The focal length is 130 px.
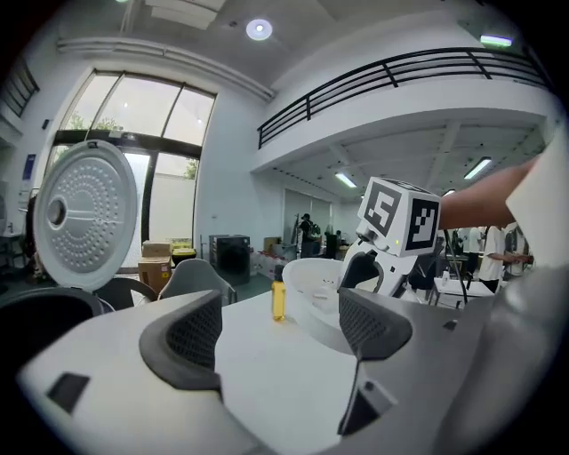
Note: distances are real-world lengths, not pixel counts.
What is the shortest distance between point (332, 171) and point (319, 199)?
2.593 metres

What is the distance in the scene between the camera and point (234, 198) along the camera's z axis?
3885mm

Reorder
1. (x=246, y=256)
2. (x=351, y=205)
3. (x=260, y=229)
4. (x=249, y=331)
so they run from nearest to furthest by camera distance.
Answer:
(x=249, y=331), (x=246, y=256), (x=260, y=229), (x=351, y=205)

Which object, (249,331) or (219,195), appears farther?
(219,195)

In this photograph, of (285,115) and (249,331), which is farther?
(285,115)

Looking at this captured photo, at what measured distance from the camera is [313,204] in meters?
6.707

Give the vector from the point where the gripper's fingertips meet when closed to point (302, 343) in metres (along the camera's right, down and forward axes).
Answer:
(0.072, 0.453, 0.370)

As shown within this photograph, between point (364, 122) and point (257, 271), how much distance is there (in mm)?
4099

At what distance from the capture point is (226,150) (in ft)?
11.851

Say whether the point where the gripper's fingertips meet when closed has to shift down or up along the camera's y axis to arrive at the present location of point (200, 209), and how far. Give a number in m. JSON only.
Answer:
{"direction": "up", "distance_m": 0.522}

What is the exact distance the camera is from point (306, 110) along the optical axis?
2.875 m

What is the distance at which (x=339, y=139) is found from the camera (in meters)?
2.066

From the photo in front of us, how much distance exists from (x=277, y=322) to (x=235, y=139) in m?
4.830

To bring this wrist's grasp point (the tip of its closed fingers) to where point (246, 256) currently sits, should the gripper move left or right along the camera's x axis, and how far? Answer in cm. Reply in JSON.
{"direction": "left", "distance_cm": 82.1}

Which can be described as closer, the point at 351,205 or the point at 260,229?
the point at 260,229

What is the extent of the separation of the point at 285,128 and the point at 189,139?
2827 millimetres

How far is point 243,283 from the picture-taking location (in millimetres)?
2764

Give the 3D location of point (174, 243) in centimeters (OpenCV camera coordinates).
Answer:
(-282.2, 41.3, 292.7)

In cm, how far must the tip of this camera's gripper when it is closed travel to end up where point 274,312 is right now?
65.8

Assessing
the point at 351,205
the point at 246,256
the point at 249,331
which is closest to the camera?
the point at 249,331

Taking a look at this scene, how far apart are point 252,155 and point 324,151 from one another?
90.76 inches

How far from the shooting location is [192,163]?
3.199 metres

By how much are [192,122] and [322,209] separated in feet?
22.394

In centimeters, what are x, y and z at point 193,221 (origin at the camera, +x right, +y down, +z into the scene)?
(-244.3, -14.4, 324.8)

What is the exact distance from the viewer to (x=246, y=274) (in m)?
2.829

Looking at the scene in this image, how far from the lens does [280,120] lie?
11.558ft

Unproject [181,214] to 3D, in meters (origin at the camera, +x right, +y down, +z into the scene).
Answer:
(-2.707, -0.330, 3.081)
